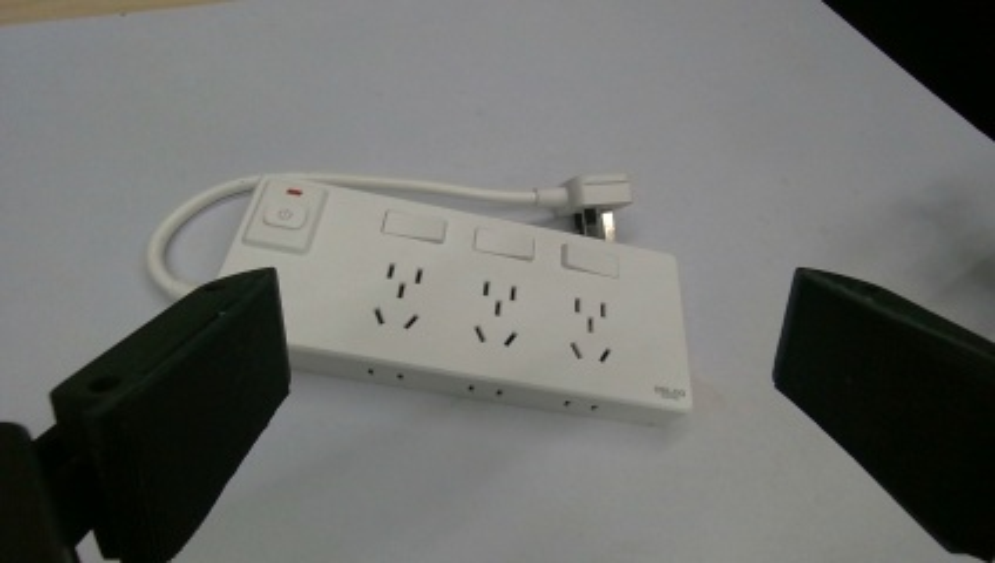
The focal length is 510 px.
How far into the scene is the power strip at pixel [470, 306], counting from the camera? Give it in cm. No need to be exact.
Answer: 23
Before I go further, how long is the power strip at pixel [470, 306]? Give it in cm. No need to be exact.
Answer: 21
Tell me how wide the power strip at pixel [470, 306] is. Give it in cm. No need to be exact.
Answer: 9
